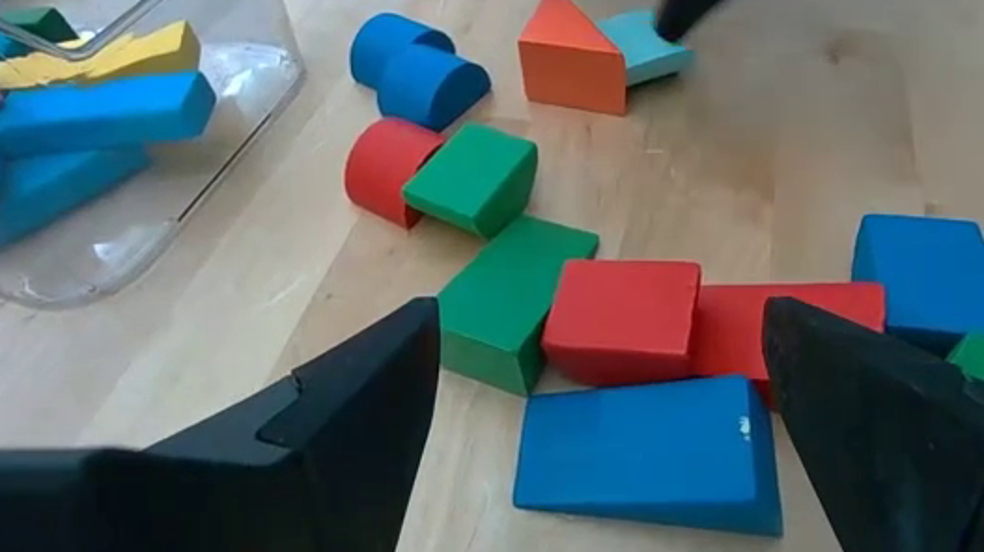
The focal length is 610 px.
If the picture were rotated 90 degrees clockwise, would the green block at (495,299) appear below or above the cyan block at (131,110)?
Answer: below
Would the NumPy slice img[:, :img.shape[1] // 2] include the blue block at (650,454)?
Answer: no
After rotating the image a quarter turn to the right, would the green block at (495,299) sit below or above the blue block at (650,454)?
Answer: above
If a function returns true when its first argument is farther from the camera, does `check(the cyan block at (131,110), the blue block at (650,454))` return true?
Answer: yes
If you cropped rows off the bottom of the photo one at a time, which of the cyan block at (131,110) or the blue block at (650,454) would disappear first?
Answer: the blue block
